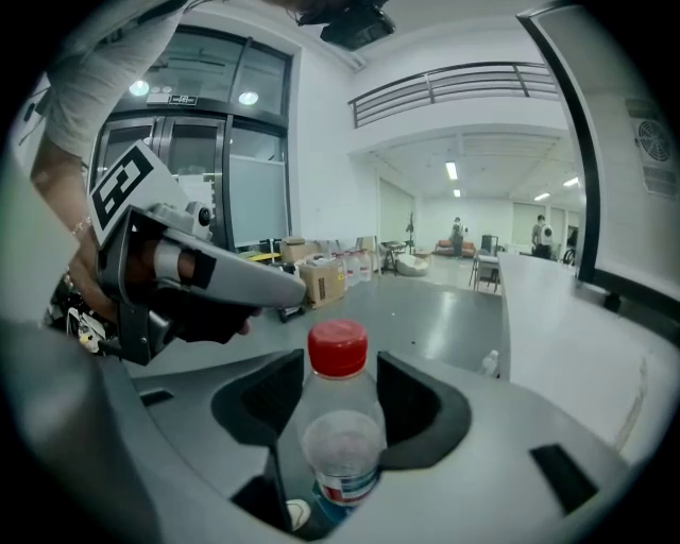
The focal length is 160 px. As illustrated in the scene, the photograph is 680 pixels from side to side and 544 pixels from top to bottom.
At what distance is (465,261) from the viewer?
512.1cm

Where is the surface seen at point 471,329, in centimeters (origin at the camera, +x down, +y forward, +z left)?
(51.3, 118.1, -116.6)

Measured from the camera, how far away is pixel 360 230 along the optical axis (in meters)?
3.440

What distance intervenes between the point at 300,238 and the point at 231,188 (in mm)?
1167

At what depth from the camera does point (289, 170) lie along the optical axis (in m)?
2.154

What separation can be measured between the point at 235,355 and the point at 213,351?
240 mm

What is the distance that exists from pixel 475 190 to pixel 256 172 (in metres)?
6.599

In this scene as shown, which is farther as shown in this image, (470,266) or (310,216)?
(470,266)

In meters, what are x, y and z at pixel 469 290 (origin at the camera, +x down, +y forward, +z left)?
(0.262, 2.071, -1.929)

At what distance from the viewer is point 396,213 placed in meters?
4.998

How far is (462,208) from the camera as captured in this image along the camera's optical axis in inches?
211.67

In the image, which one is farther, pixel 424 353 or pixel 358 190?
pixel 358 190

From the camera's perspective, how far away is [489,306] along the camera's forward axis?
1525 millimetres

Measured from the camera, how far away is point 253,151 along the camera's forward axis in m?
1.819

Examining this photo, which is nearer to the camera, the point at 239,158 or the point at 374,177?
the point at 239,158

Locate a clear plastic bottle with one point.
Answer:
(342, 436)

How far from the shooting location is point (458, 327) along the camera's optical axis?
124.5 centimetres

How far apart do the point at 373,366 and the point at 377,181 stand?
4.030 meters

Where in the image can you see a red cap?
(339, 349)
